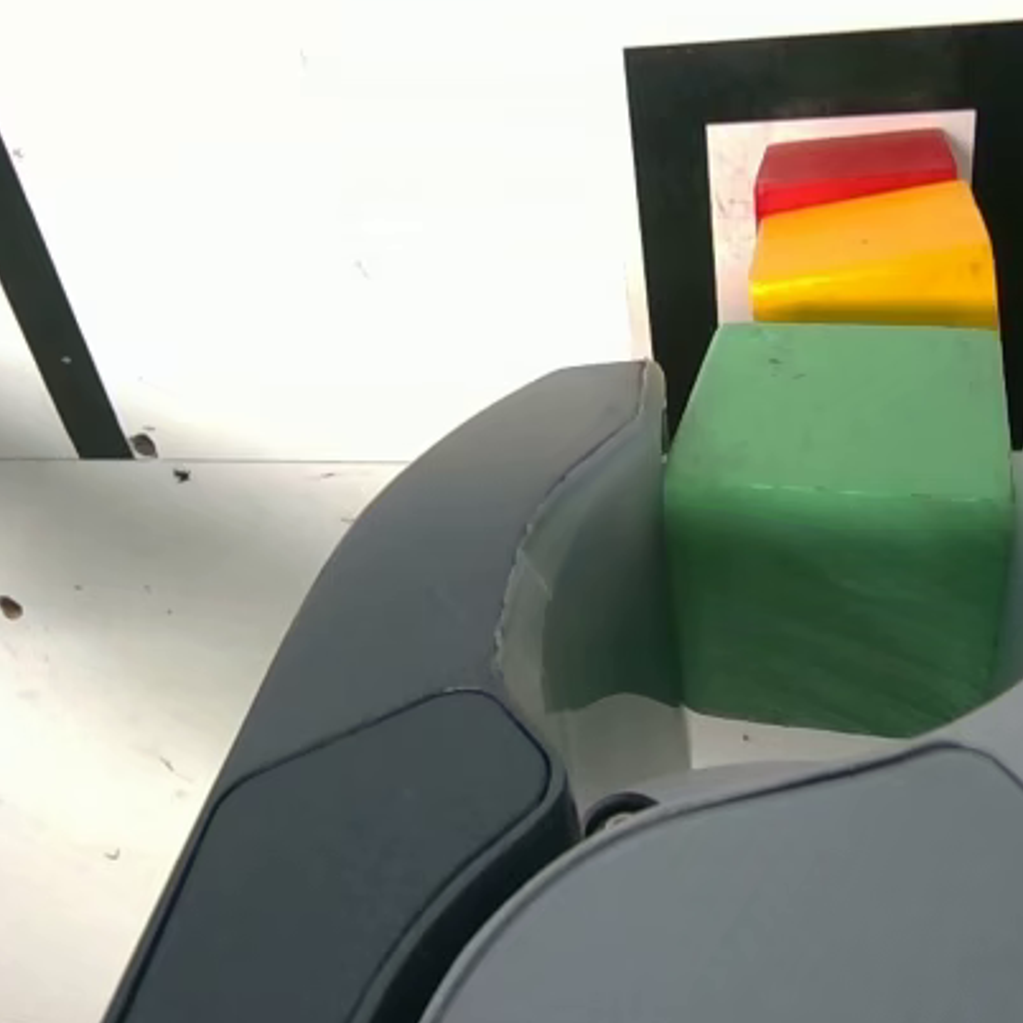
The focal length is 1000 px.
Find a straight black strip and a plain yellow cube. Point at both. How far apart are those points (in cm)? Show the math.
Straight black strip: pixel (52, 324), depth ≈ 29.1 cm
Plain yellow cube: pixel (897, 258), depth ≈ 16.5 cm
Difference in the image plane ≈ 21.9 cm
Depth difference = 29.1 − 16.5 = 12.6 cm
Straight-line distance = √(difference in the image plane² + depth difference²) = √(21.9² + 12.6²) = 25.3 cm
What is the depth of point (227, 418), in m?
0.298
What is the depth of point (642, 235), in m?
0.250
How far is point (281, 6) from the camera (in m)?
0.235
